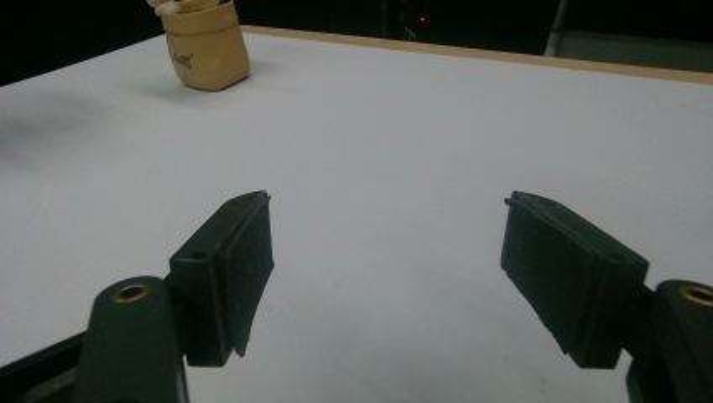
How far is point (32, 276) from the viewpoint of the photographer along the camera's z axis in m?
0.195

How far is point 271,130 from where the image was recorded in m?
0.305

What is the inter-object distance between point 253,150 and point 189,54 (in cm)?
15.9

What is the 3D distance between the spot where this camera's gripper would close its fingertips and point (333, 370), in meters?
0.069

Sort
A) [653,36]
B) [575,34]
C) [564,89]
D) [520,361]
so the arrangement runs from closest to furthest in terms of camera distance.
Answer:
[520,361], [564,89], [653,36], [575,34]

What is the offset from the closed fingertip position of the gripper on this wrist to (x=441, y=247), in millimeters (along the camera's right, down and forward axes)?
(35, 17, 75)

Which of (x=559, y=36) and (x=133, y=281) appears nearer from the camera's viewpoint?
(x=133, y=281)

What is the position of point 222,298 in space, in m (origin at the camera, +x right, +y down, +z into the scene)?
(-0.026, 0.019, 0.072)

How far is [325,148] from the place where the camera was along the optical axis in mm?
276

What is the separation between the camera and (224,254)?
72 mm

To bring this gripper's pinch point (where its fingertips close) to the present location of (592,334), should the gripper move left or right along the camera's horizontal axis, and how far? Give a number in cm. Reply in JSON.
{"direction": "right", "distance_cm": 3.4}

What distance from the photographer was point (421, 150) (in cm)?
26.3

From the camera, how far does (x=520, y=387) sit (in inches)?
5.18

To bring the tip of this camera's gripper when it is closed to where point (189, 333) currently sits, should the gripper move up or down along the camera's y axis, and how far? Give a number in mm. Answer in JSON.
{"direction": "down", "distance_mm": 20}

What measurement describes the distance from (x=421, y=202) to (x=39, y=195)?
0.264 meters

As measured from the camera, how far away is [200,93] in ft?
1.262

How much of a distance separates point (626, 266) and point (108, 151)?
348 millimetres

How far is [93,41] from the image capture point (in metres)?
0.757

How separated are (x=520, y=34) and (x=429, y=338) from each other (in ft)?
5.498

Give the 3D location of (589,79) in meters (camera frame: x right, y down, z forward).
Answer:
(0.214, -0.112, 0.332)

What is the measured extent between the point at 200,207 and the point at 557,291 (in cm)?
21.1

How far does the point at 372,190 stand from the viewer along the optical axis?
0.230 metres

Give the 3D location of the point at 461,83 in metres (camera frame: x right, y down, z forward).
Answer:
(0.102, -0.114, 0.350)

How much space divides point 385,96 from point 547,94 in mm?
140

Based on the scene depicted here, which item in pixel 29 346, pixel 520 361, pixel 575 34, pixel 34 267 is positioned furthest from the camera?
pixel 575 34

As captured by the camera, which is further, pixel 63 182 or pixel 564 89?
pixel 564 89

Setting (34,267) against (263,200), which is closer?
(263,200)
